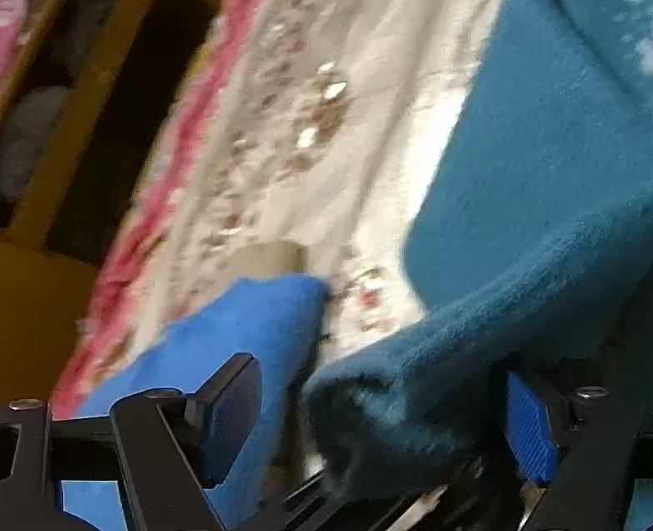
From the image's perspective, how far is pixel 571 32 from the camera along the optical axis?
9.38 inches

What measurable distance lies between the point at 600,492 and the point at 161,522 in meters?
0.05

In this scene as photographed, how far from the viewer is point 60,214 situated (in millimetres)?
1116

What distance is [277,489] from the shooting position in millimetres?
339

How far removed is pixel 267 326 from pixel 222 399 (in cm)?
24.5

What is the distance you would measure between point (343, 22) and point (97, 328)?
45.6 cm

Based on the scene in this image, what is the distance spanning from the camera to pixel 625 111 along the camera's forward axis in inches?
8.27

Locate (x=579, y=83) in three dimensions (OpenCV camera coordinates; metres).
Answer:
(0.100, -0.072, 0.225)

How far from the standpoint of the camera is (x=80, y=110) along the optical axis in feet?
3.54

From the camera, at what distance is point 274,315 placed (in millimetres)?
351

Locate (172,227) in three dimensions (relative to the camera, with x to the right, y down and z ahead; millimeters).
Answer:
(-159, -37, 628)

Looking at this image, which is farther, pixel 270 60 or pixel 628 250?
pixel 270 60

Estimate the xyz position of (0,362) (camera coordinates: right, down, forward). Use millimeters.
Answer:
(-628, 193, 1073)

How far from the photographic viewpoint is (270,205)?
0.49 meters

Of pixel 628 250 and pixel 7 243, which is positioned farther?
pixel 7 243

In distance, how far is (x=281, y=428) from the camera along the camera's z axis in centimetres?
34.2

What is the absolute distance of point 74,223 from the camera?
113.8cm

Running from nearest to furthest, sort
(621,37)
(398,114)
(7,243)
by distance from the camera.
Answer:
(621,37), (398,114), (7,243)

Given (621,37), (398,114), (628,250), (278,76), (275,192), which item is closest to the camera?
(628,250)

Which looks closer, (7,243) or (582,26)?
(582,26)

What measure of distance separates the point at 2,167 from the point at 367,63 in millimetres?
876

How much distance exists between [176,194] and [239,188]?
0.542ft

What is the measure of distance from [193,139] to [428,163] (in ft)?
1.40
